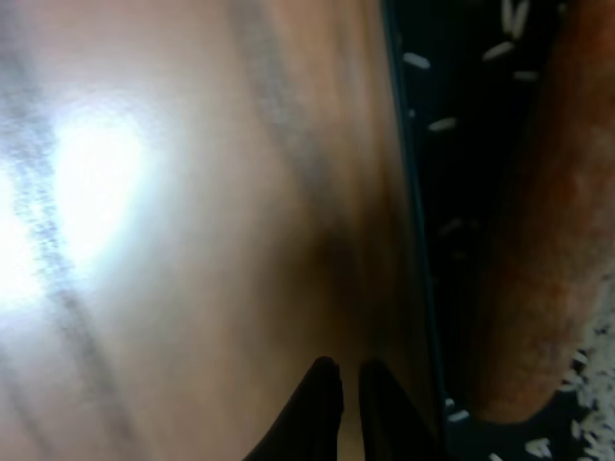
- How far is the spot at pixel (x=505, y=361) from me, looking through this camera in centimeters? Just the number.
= 7.8
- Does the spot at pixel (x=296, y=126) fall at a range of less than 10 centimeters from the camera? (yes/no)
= yes
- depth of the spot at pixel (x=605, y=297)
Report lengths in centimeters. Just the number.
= 10.3
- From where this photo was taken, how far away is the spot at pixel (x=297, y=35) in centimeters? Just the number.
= 7.9
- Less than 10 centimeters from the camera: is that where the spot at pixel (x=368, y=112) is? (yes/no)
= yes
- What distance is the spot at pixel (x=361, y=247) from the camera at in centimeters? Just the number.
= 9.4
